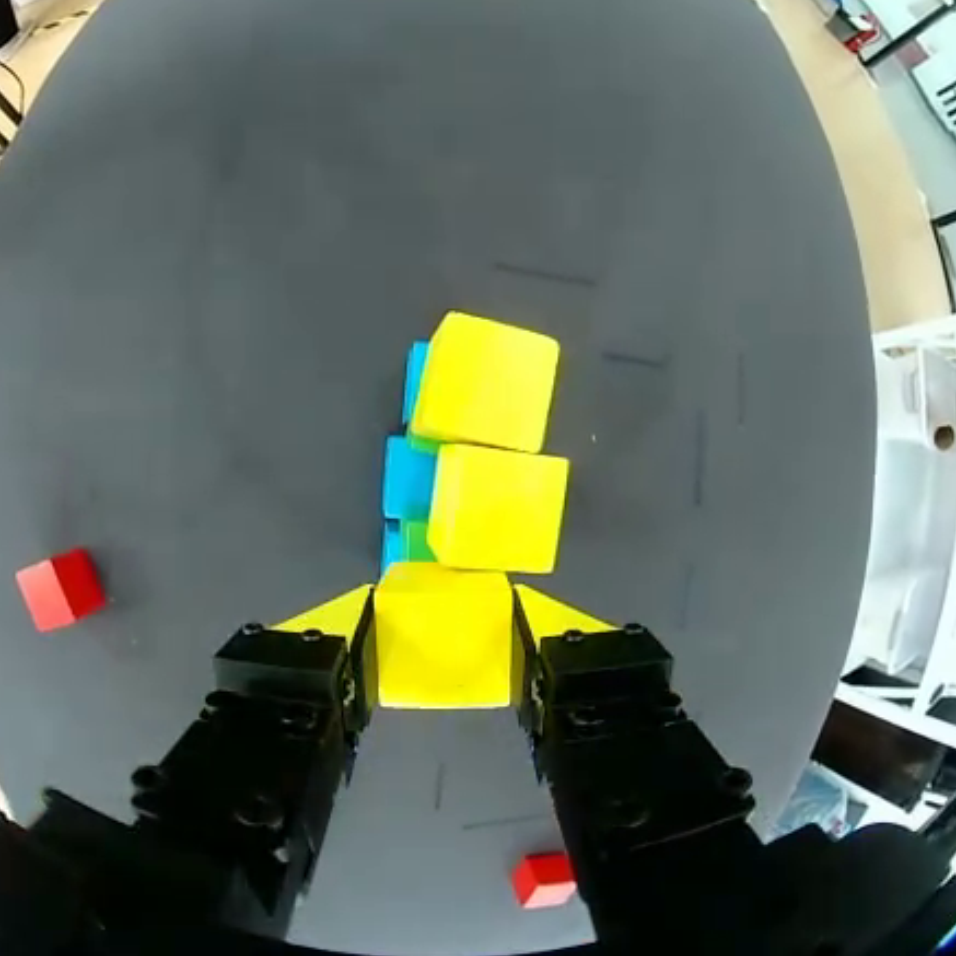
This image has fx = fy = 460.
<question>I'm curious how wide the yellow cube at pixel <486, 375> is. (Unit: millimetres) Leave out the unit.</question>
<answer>32</answer>
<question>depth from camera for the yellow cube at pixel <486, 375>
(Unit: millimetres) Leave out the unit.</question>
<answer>112</answer>
